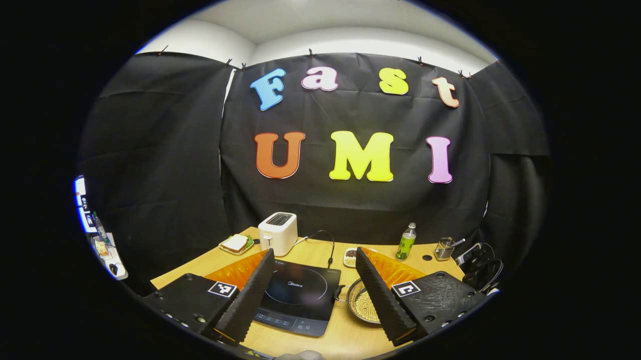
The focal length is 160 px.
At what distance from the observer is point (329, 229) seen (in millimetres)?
851

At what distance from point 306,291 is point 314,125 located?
839 millimetres

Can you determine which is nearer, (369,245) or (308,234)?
(369,245)

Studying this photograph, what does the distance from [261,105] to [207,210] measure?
31.71 inches

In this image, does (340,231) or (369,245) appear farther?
(340,231)

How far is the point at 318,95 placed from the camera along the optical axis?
0.79 m

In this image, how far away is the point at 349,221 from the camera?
828 millimetres

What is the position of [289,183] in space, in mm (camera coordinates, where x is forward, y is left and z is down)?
(864, 159, 8)

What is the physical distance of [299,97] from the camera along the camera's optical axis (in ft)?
2.66

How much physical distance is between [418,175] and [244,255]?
949 millimetres

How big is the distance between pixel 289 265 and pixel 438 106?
118.2 centimetres

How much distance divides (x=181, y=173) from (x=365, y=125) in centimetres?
104.4

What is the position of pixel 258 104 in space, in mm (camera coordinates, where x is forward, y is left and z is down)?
(856, 386, -558)

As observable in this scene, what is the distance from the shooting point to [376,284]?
82 millimetres

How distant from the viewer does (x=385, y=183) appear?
775 mm

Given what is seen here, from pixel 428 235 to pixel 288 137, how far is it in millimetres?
1034

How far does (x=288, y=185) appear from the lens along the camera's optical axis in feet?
2.84

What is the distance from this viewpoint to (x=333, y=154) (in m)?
0.81

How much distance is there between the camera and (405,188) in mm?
756

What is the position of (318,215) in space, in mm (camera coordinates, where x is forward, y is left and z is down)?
(853, 1, 209)

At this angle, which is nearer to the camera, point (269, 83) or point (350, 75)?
point (350, 75)
